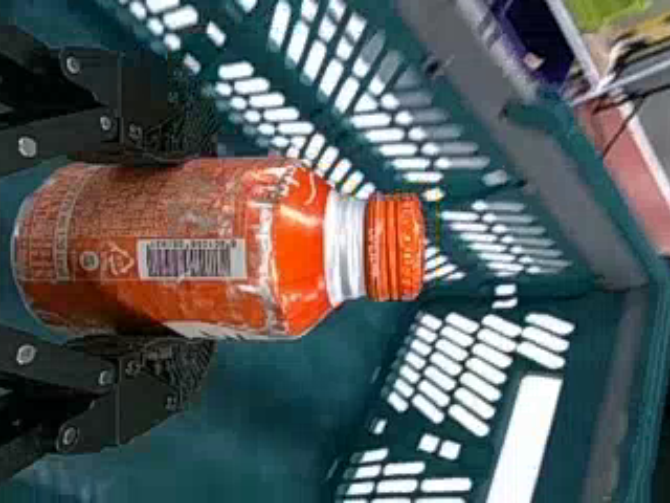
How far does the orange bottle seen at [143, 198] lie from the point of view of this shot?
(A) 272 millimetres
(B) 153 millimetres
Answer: B
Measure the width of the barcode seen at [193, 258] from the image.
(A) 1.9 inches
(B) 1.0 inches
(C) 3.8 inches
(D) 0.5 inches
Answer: D
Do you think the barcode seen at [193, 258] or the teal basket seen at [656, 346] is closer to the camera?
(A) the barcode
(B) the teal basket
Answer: A
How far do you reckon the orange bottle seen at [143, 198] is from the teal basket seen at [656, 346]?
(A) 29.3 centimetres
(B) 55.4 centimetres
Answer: A
